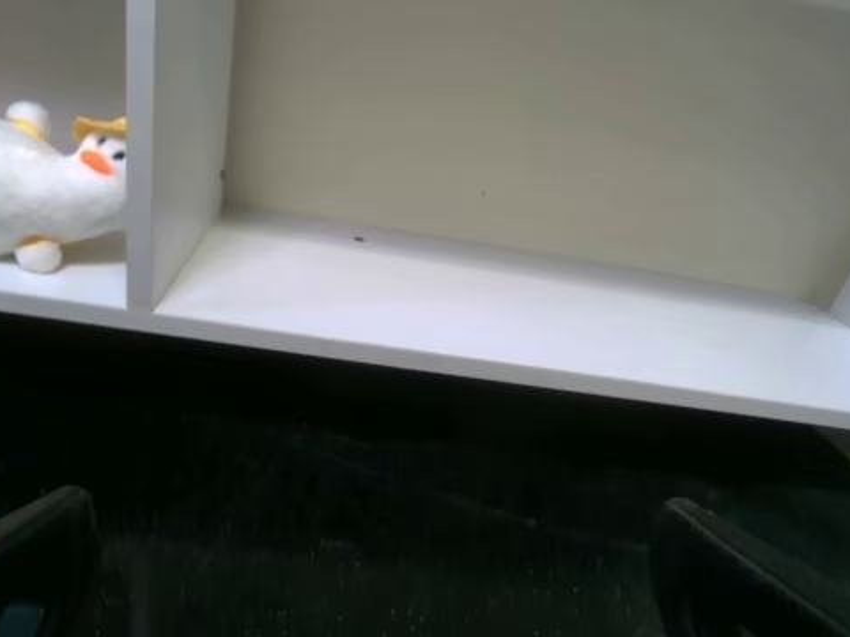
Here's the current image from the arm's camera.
Are my fingertips within 70 centimetres of the white goose at (6, 177)? Yes or no?
Yes.
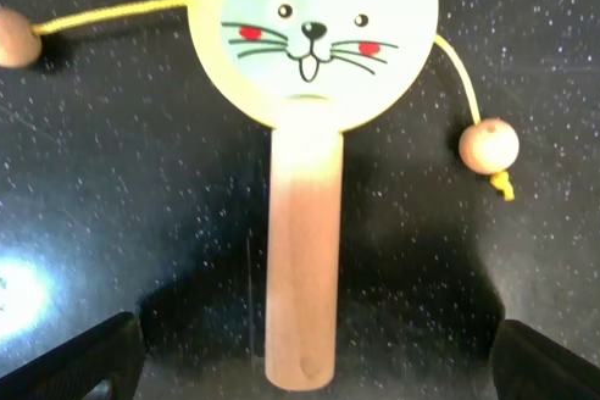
Are my fingertips within 8 centimetres of the cat-faced rattle drum at (299, 171)? Yes or no?
Yes.
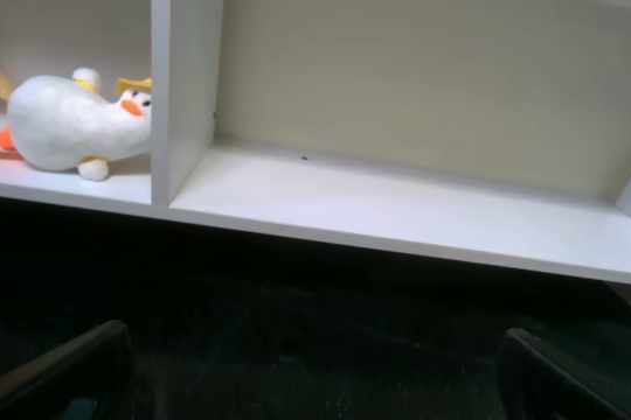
Are my fingertips within 46 centimetres of the goose at (73, 117)? Yes or no?
Yes.
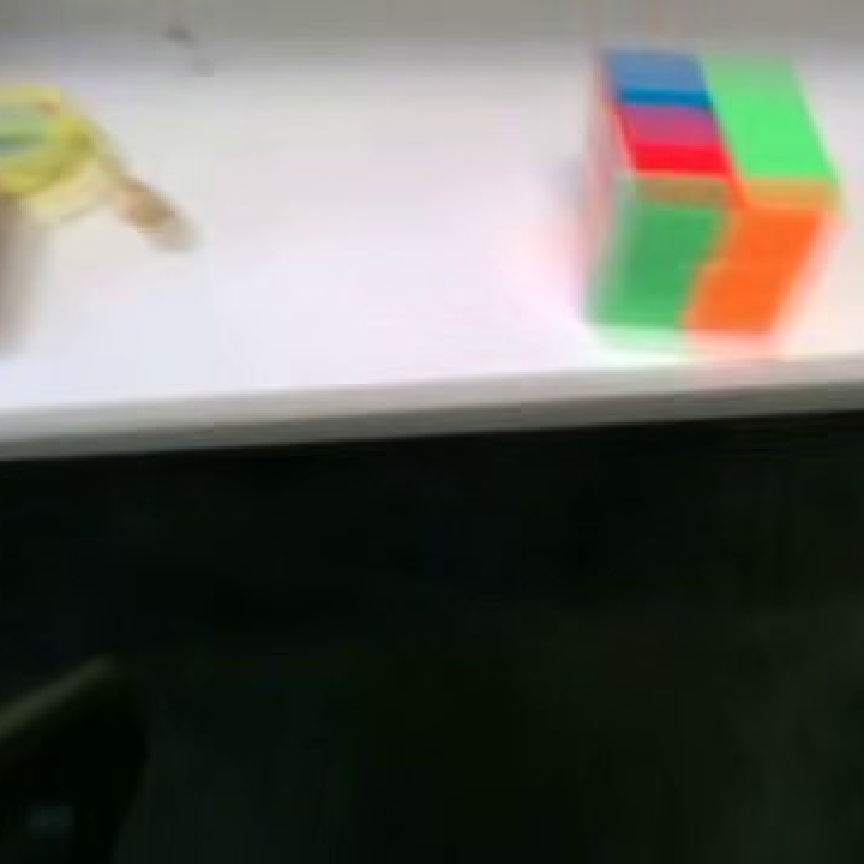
Are my fingertips within 7 centimetres of the cube at (706, 195)? Yes or no?
No.
